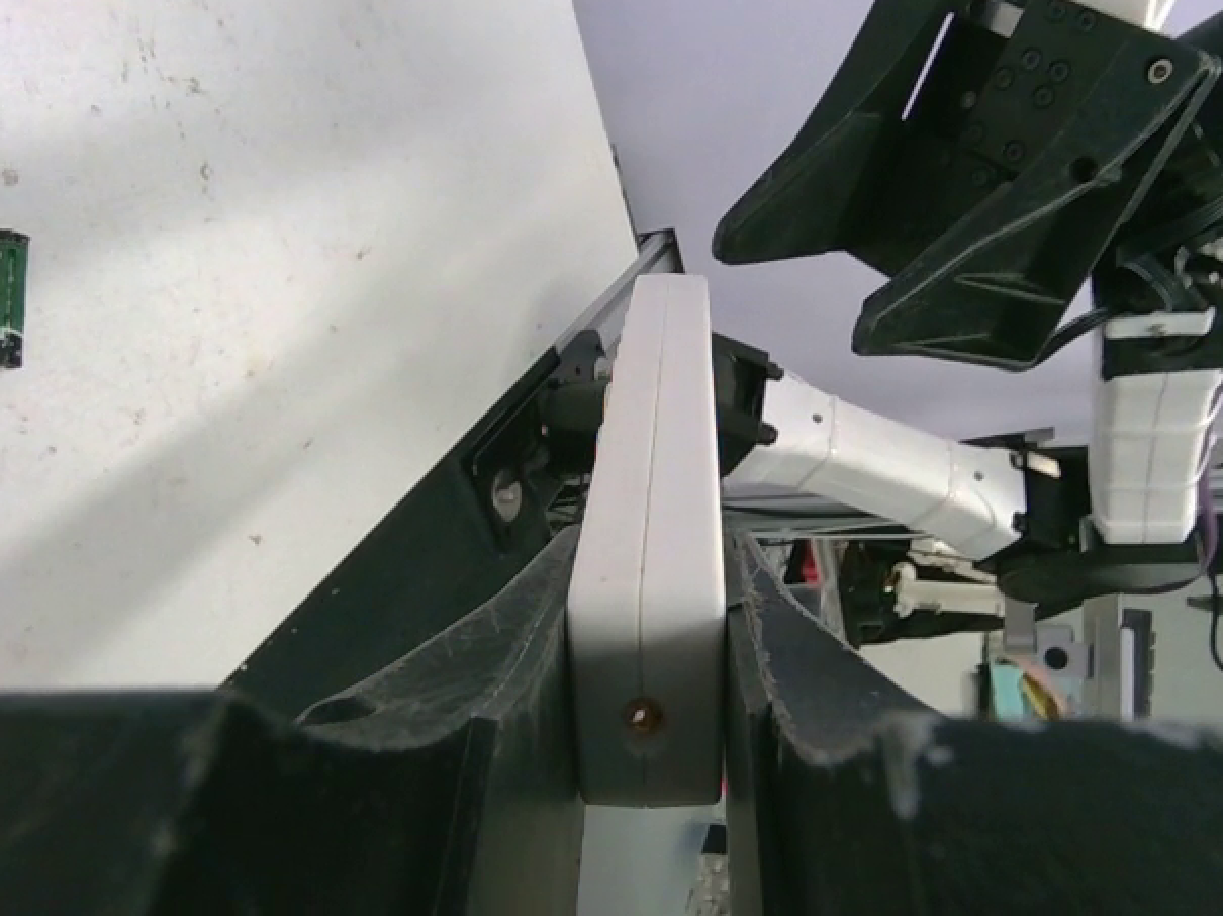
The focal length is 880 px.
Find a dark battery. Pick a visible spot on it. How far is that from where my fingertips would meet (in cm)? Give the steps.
Where the fingertips would meet: at (660, 541), depth ≈ 14.9 cm
Dark battery: at (7, 243), depth ≈ 27.2 cm
Forward = object depth - fingertip depth = 27.2 - 14.9 = 12.3 cm
Right of the fingertips ≈ -21.0 cm
Down from the fingertips ≈ -7.9 cm
Distance = √(forward² + right² + down²) = √(12.3² + (-21.0)² + (-7.9)²) = 25.6 cm
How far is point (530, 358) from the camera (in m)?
0.583
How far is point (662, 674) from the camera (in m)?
0.106
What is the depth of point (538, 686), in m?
0.089
